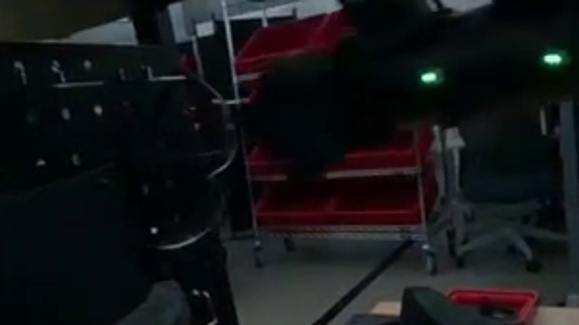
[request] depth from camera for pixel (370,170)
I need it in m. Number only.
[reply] 3.651
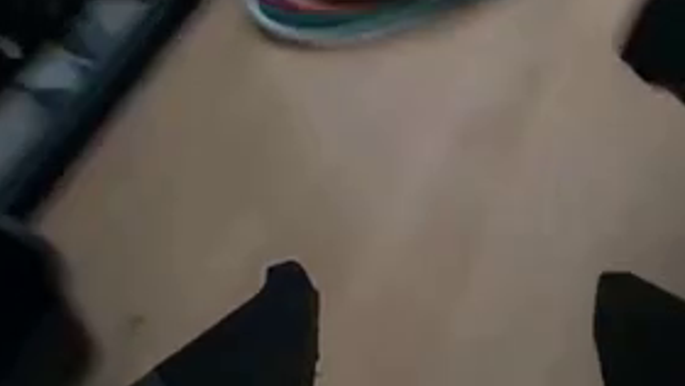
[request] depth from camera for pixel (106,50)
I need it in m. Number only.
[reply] 0.423
